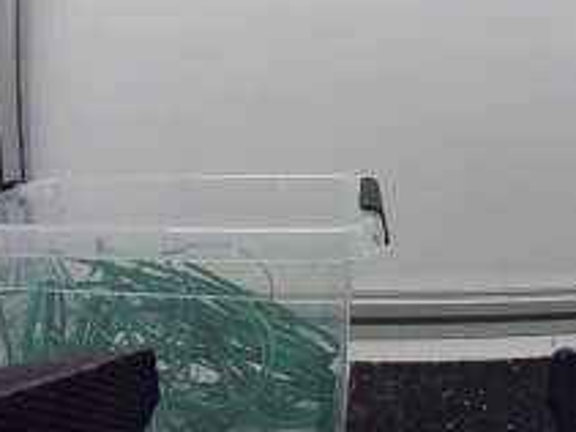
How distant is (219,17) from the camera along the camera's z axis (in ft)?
1.989

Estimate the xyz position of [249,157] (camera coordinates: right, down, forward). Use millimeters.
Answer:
(-39, -60, 631)

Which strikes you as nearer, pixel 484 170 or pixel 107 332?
pixel 107 332

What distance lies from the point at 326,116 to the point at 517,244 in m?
0.240

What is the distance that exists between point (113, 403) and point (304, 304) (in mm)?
229

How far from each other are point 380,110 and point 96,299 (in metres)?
0.370

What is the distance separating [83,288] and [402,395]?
0.258 metres

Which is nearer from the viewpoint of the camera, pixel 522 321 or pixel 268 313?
pixel 268 313

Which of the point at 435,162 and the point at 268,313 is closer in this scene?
the point at 268,313

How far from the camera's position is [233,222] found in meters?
0.487

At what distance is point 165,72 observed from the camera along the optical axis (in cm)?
62.5

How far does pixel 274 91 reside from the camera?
2.018 feet

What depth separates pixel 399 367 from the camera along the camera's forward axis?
19.84 inches

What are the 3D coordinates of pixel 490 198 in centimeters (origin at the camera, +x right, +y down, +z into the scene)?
(20.6, -1.8, 60.9)

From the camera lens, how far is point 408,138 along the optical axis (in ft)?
1.993

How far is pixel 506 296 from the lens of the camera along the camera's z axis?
598 mm

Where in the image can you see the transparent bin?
[159, 206]

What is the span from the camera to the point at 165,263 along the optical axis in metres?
0.314
